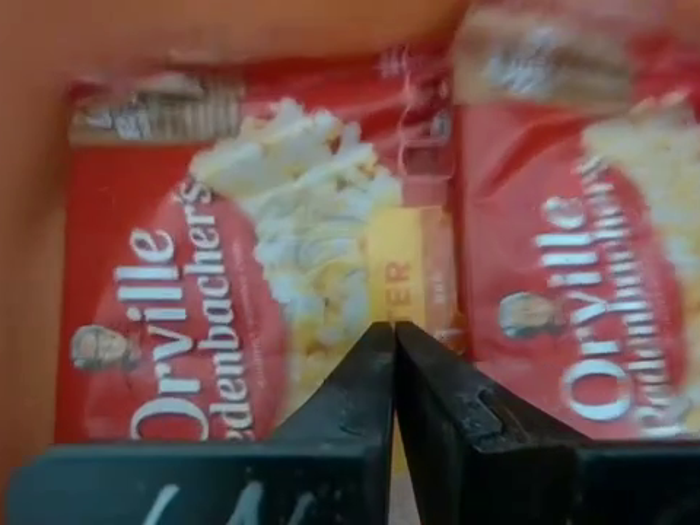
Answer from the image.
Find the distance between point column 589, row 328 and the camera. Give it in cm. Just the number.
11.1
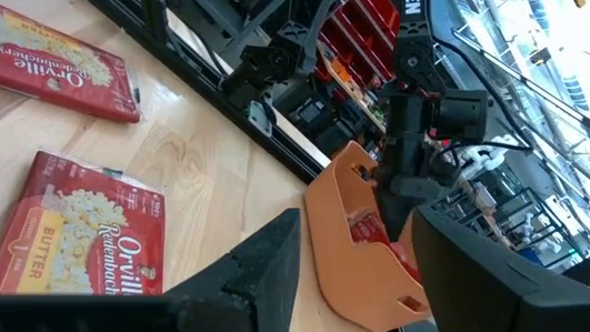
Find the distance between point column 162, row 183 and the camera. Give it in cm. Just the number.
36.7
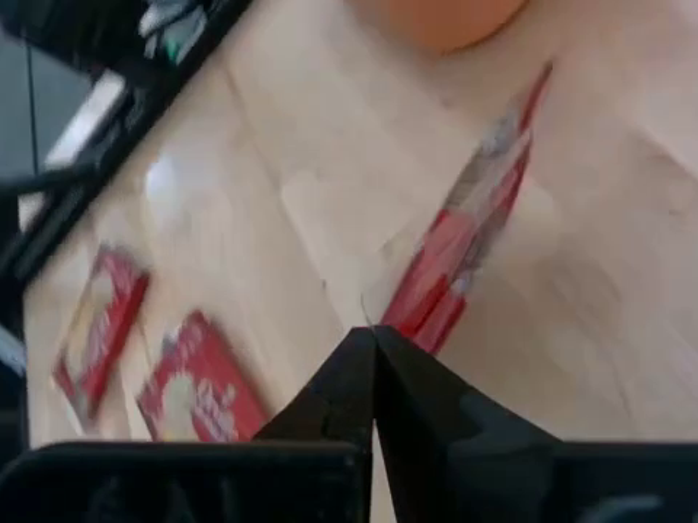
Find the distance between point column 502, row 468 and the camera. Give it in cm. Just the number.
4.5
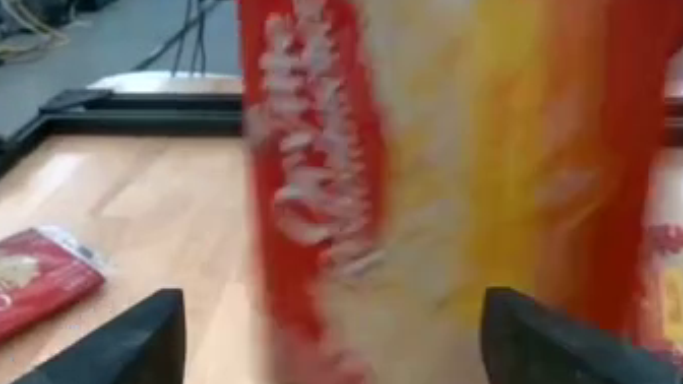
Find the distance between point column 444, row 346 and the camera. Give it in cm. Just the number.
14.2
